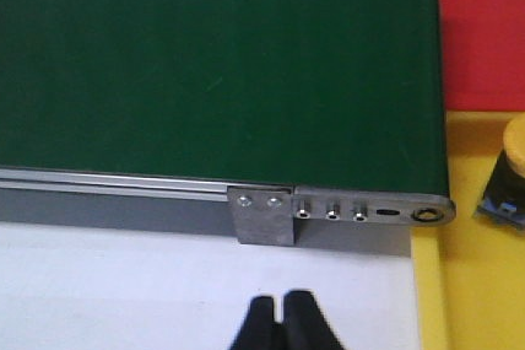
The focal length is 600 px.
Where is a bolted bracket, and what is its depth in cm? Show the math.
Pixel: (263, 220)
Opposite edges: (232, 216), (291, 216)
Size in the image = 291 - 232 = 59 px
True size: about 3.3 cm
Depth = focal length * true size / size in the image = 600 * 3.3 / 59 = 33.6 cm
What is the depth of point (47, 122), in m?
0.327
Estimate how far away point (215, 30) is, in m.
0.355
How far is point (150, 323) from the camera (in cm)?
34.5
